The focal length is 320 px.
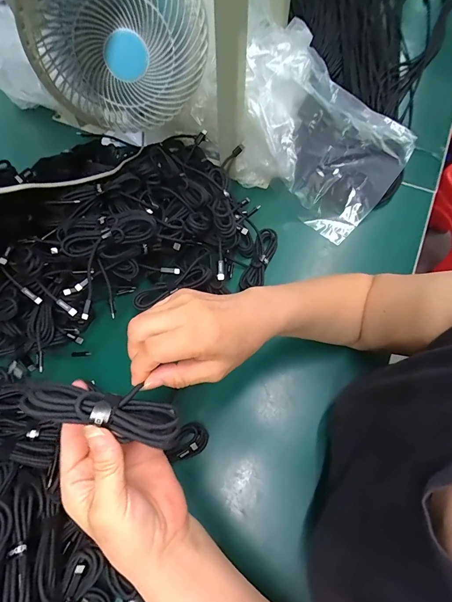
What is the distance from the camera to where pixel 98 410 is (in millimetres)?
224

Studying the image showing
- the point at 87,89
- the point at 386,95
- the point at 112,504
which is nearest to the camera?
the point at 112,504

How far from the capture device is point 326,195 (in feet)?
1.726

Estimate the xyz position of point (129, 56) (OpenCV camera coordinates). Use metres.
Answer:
(-0.110, -0.279, 0.371)

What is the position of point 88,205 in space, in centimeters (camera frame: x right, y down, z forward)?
(-18.5, -12.9, 43.7)

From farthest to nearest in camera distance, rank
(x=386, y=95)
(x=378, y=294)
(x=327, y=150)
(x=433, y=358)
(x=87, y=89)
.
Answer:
(x=386, y=95), (x=327, y=150), (x=87, y=89), (x=378, y=294), (x=433, y=358)

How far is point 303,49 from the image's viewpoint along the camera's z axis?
1.567 feet

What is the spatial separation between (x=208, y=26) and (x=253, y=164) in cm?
18.6

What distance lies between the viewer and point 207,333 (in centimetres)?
22.6

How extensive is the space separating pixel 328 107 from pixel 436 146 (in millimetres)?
258

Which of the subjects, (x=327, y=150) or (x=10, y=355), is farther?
(x=327, y=150)

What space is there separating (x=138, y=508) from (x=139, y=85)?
0.443m

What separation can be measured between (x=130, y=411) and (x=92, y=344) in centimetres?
24.8

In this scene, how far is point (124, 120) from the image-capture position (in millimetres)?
431

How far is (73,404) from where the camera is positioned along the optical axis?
22.3 centimetres

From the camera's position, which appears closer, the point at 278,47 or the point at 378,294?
the point at 378,294

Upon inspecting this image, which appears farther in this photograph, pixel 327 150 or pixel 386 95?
pixel 386 95

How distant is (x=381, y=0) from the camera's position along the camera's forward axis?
817 millimetres

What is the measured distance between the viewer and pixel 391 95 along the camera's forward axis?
624mm

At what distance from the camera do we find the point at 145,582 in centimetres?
22.3

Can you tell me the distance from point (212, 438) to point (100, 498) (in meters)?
0.544

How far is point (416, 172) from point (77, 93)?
0.554 meters

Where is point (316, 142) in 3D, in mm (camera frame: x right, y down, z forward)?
(139, -243, 499)
